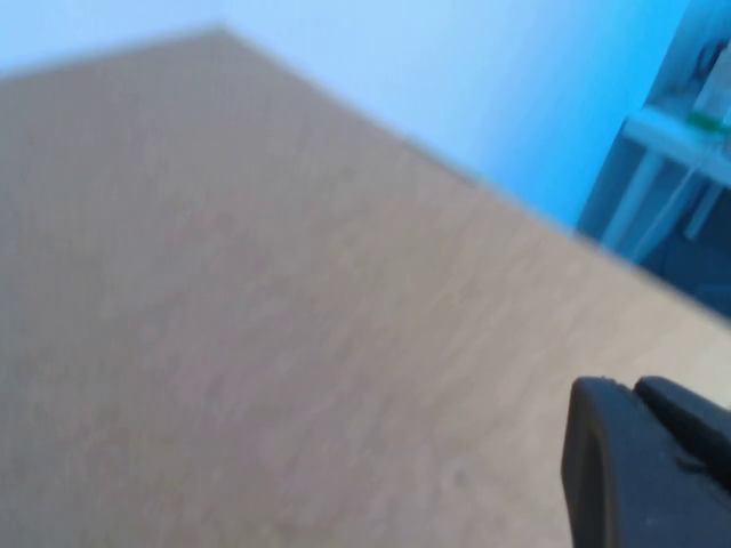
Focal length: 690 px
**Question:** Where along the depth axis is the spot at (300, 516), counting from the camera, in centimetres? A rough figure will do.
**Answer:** approx. 21 centimetres

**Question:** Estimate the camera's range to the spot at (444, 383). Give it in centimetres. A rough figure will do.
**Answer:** approx. 25 centimetres

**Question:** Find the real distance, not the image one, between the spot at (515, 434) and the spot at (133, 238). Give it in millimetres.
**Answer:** approx. 176 millimetres

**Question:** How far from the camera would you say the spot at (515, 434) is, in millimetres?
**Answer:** approx. 236 millimetres

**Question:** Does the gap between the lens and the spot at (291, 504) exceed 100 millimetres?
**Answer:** yes

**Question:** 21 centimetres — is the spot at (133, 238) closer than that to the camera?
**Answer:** no

